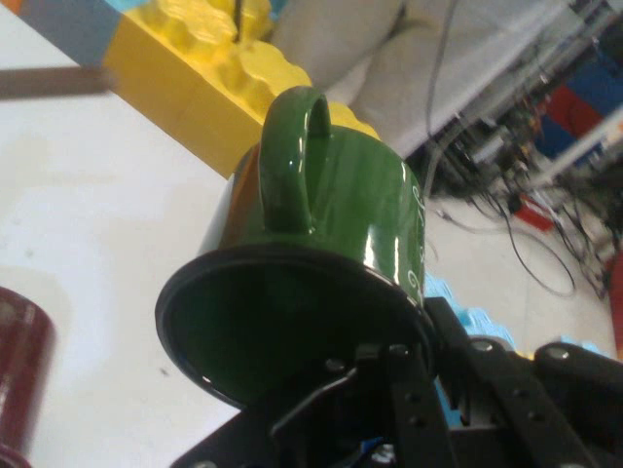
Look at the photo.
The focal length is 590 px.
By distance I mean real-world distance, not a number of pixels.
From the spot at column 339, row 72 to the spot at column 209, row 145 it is 25 centimeters.
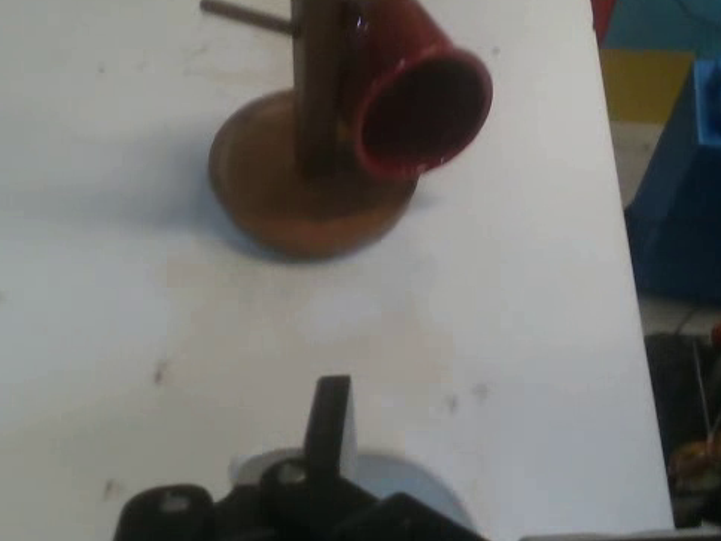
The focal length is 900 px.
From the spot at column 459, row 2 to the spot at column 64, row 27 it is 32 centimeters.
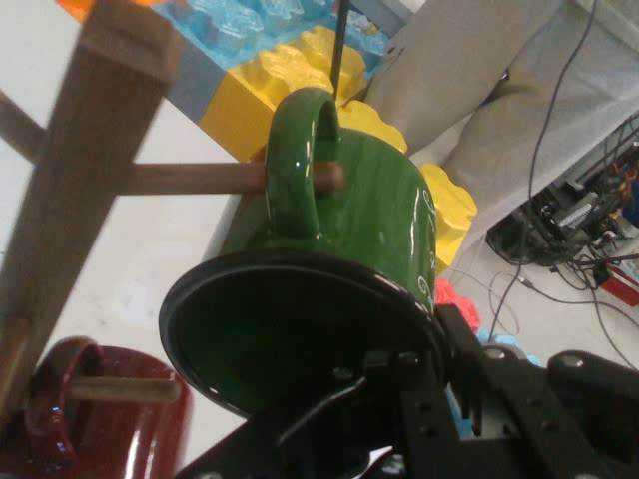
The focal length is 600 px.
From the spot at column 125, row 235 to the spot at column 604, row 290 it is 201 centimeters.
